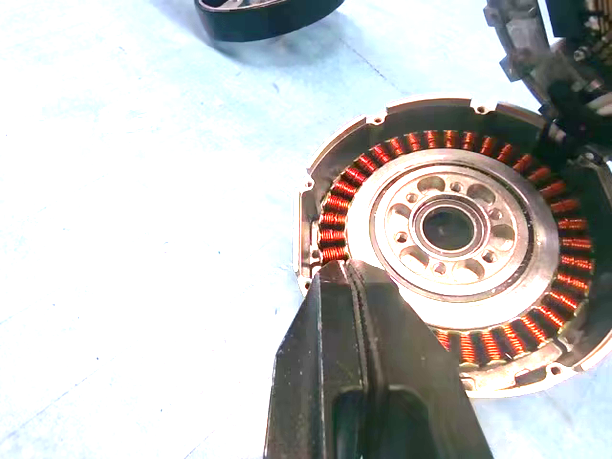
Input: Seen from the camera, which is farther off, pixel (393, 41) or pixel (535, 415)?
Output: Pixel (393, 41).
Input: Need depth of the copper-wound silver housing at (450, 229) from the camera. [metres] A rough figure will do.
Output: 0.12 meters.
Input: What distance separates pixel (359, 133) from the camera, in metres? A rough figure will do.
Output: 0.13 meters.
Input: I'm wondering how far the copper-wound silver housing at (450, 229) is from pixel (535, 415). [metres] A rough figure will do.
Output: 0.07 meters.
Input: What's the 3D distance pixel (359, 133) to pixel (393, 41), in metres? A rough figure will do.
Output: 0.13 meters.
